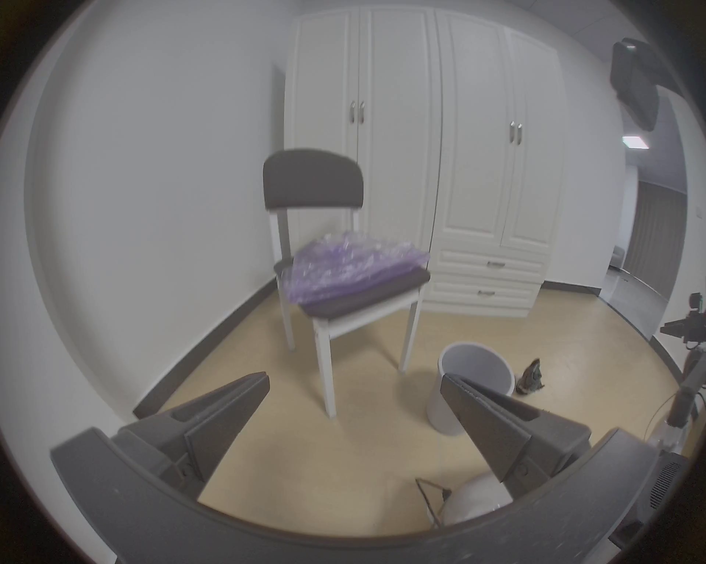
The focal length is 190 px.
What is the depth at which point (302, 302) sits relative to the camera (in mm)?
357

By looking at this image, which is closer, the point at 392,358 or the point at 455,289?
the point at 392,358

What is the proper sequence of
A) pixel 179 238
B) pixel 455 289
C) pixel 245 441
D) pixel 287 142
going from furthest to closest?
pixel 455 289, pixel 287 142, pixel 179 238, pixel 245 441

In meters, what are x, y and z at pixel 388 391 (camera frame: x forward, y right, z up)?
(0.643, 0.133, -0.402)

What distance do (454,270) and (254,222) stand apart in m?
1.194

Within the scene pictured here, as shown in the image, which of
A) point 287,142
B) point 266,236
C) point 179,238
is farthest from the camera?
point 266,236

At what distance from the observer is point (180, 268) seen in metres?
0.605

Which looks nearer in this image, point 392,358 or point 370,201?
point 392,358

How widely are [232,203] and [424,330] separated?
121.3cm

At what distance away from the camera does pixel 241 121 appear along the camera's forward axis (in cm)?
73.6

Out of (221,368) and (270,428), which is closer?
(270,428)

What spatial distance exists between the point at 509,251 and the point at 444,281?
1.340 feet

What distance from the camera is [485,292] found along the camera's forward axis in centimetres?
99.1

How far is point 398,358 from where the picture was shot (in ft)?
2.595

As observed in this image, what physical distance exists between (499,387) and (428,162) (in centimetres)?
94.4

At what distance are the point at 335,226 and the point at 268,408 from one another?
34.73 inches

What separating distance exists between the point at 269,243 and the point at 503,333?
156.8cm

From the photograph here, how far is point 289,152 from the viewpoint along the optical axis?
1.728 ft

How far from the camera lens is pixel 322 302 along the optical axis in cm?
36.8

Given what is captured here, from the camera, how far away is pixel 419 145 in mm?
745

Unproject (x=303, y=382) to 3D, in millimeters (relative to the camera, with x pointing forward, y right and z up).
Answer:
(673, -190, -383)

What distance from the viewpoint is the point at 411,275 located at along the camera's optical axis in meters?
0.501

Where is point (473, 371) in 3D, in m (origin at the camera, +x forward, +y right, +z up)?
(0.535, 0.403, -0.296)
